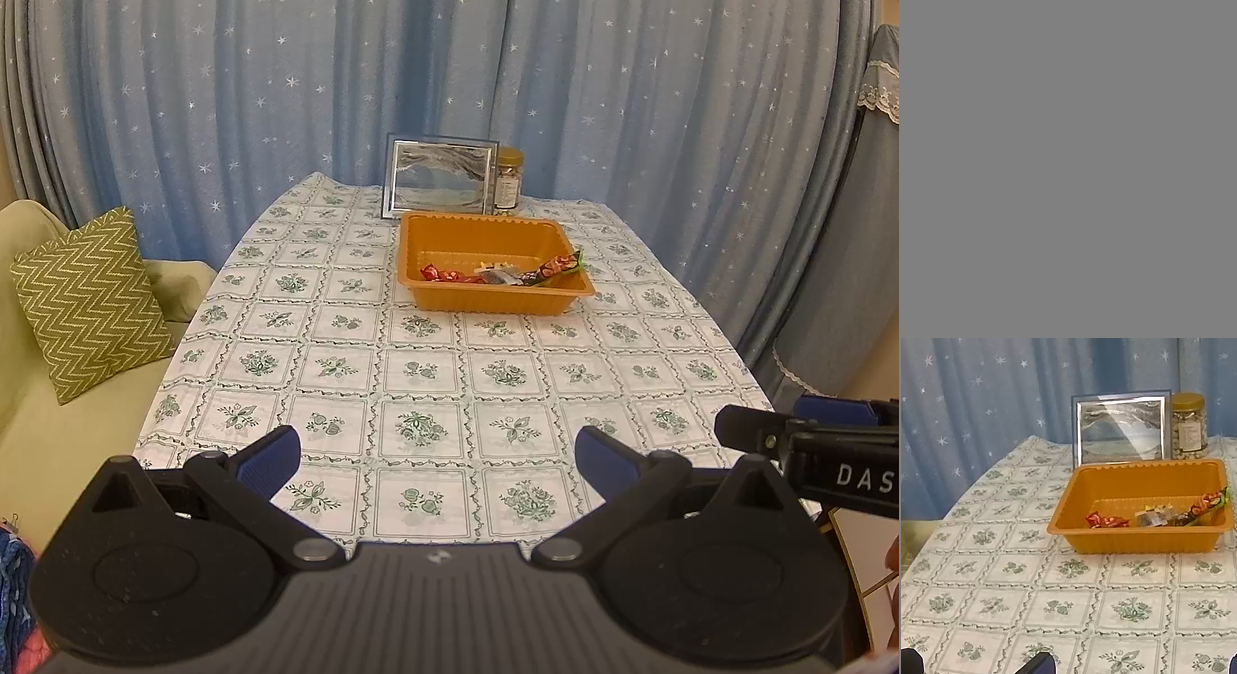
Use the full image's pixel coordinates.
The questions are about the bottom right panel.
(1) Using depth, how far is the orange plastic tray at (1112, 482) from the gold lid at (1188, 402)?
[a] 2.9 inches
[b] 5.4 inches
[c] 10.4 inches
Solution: c
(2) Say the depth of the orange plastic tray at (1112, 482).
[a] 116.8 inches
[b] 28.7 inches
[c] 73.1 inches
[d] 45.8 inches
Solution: b
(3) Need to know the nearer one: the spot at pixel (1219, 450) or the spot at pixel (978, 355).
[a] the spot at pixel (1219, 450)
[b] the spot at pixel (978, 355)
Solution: a
